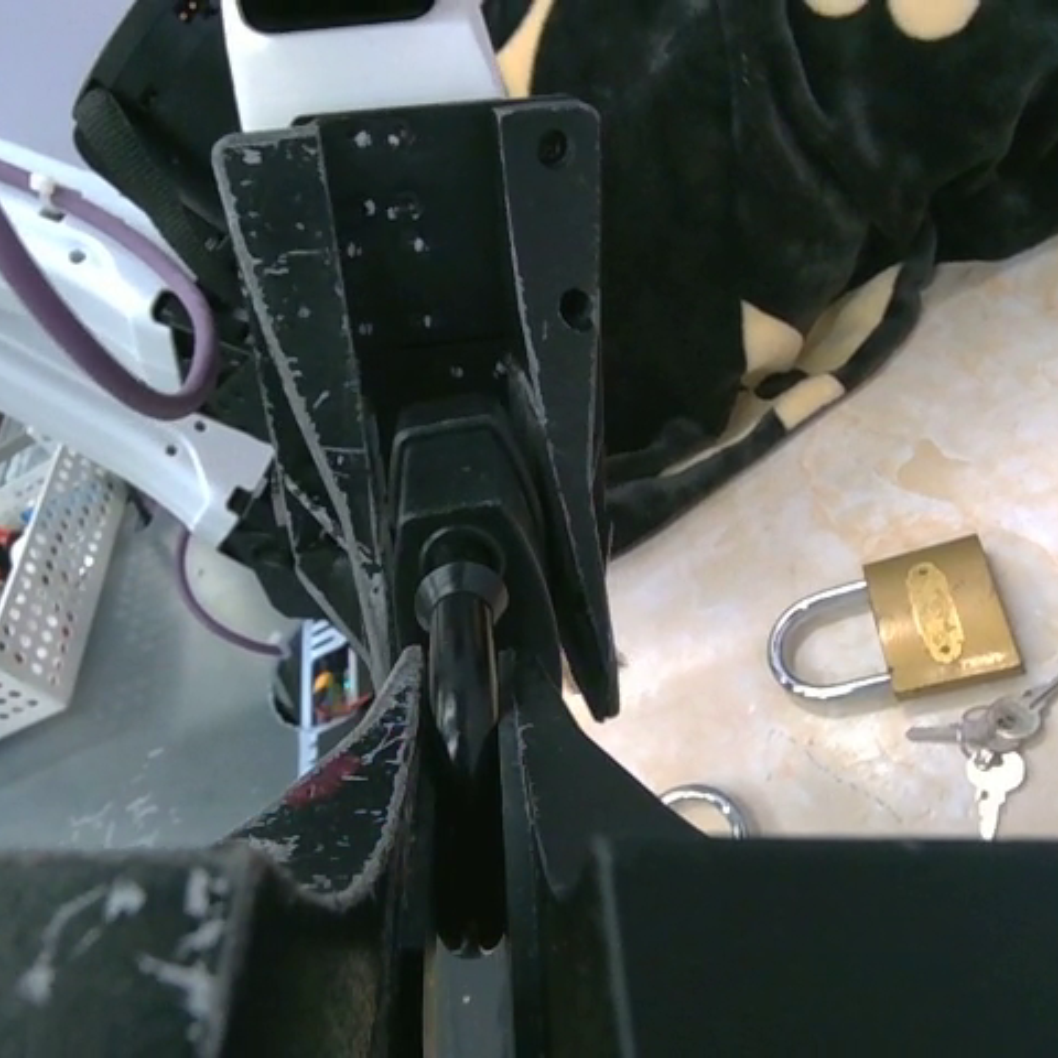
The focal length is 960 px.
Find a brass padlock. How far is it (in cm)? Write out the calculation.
Position in the image: (926, 589)
Edge pixels: (770, 665), (1002, 603)
Size in pixels = sqrt((1002 - 770)**2 + (665 - 603)**2) = 240 px
Physical size ~ 10.0 cm
Distance = focal length * physical size / size in pixels = 960 * 10.0 / 240 = 40.0 cm
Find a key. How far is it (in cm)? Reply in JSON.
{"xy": [992, 781], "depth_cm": 36.5}
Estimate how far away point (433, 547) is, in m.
0.153
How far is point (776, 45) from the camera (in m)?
0.435
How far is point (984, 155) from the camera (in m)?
0.453
